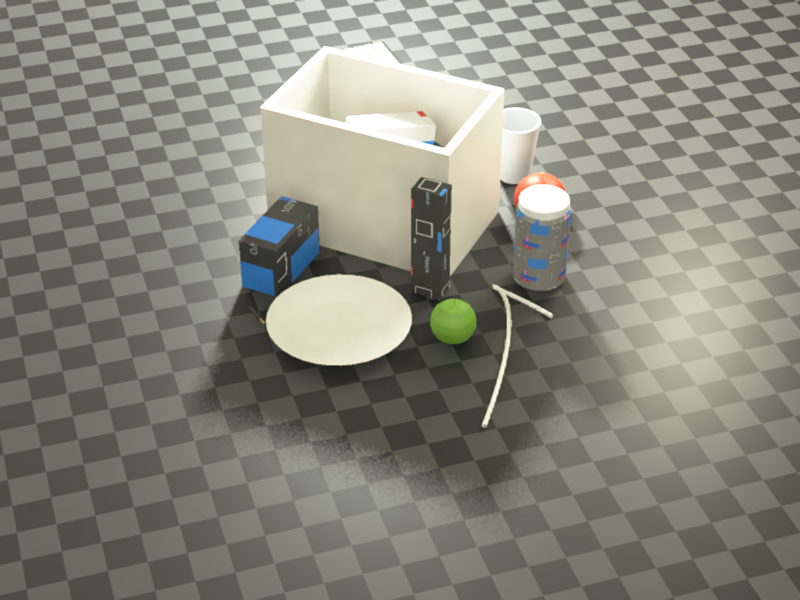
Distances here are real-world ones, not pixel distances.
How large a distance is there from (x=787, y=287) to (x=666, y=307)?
0.622ft

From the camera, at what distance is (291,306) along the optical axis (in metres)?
2.287

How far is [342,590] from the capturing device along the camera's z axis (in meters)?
1.878

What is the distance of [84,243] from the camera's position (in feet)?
7.971

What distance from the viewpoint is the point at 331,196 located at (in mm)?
2358

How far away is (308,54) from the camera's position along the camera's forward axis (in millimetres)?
2891

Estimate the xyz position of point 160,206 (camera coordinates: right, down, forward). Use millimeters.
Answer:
(-376, -147, 2508)

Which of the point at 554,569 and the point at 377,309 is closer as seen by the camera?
the point at 554,569

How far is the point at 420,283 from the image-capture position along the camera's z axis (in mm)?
2315

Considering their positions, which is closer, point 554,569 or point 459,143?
point 554,569

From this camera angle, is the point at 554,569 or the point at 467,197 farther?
the point at 467,197

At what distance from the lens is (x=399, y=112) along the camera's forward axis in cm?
245.5

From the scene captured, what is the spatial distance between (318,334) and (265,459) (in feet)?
0.843

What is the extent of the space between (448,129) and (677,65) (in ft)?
2.037

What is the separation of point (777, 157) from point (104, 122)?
1.126 metres

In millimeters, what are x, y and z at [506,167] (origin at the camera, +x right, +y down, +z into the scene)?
(169, -211, 2538)

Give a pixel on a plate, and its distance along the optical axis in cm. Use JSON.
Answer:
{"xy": [338, 319], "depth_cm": 227.6}

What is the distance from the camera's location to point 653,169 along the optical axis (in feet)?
8.497
